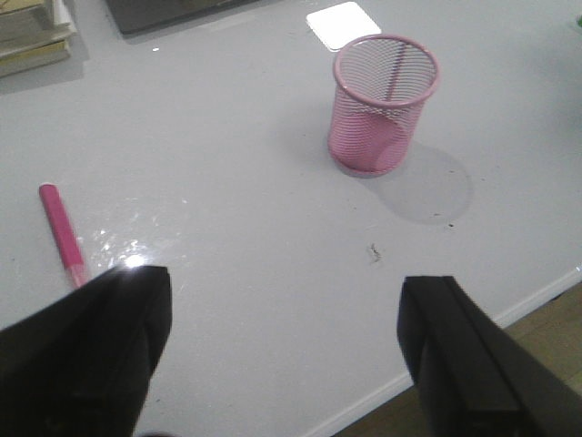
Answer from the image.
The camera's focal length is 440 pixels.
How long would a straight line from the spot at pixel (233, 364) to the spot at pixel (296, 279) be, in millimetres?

~83 mm

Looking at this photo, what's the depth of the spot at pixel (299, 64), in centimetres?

~52.4 cm

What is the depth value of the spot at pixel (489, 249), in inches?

~15.4 in

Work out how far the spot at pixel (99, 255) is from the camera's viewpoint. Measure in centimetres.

~38.8 cm

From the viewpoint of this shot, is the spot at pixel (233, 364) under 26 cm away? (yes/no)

no

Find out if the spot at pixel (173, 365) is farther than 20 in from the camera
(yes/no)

no

